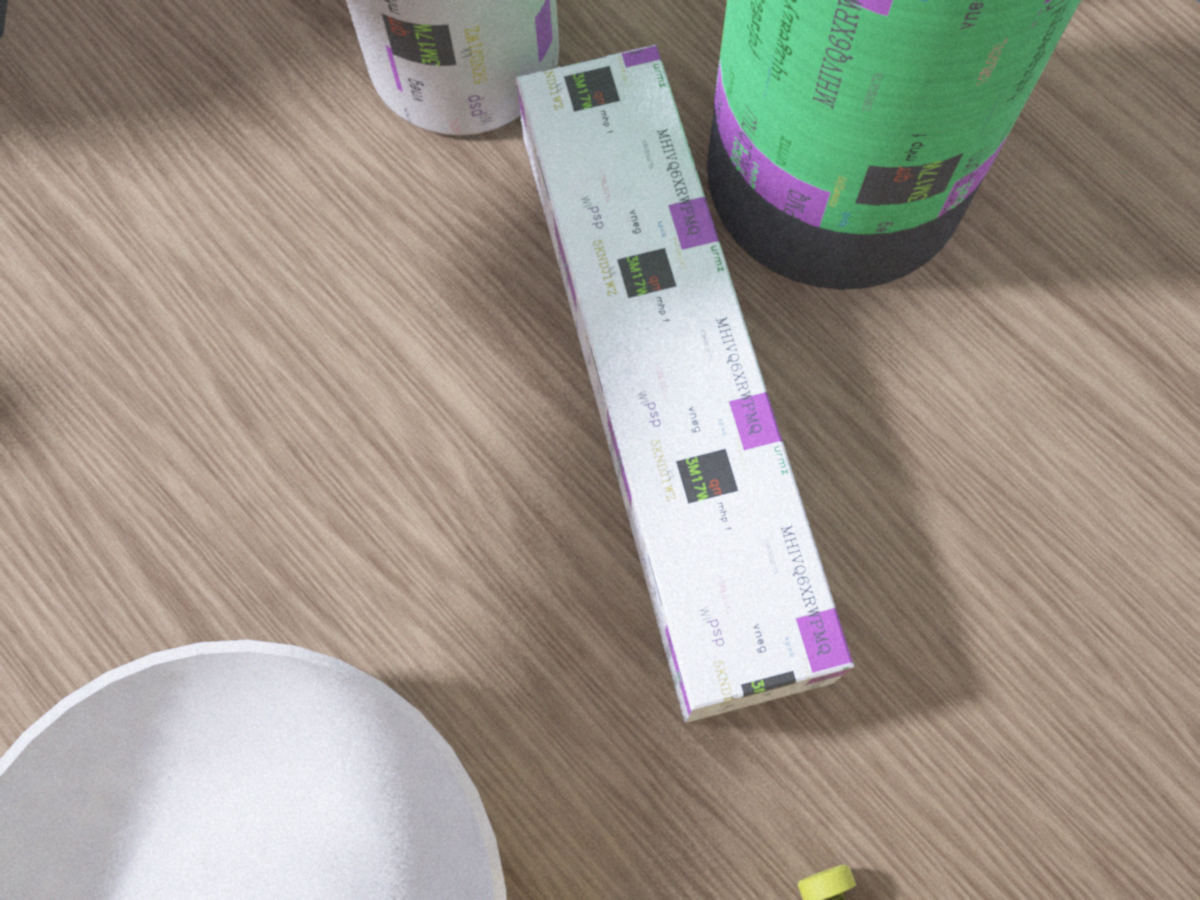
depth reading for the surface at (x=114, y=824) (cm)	36.9
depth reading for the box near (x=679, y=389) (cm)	37.4
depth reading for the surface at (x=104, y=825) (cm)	36.8
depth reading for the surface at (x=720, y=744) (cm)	38.2
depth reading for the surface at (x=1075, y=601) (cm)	39.3
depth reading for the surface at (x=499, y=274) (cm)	42.7
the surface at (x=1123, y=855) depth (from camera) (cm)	37.1
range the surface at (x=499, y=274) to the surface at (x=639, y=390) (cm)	8.0
